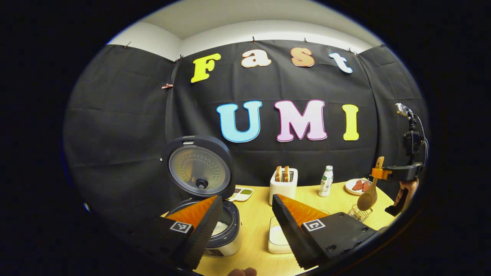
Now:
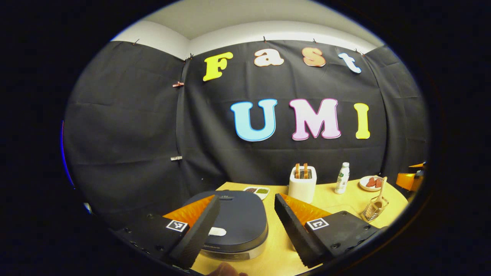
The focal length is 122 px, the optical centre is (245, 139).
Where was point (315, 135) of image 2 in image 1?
[300, 137]
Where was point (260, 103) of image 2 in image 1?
[245, 105]
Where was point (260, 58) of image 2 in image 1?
[247, 59]
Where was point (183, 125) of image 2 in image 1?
[172, 127]
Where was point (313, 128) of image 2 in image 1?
[299, 129]
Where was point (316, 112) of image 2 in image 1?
[301, 114]
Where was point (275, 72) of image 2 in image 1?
[262, 73]
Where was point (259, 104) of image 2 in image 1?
[244, 106]
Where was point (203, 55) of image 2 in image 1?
[193, 57]
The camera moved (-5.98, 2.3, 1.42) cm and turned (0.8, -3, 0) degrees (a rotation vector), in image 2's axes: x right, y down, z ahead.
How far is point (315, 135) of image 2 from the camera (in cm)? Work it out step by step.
Match in image 1: (300, 137)
Lens distortion: too large to triangulate
Depth ≈ 70.6 cm
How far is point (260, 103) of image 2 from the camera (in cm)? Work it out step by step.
Match in image 1: (245, 105)
Lens distortion: too large to triangulate
Depth ≈ 81.2 cm
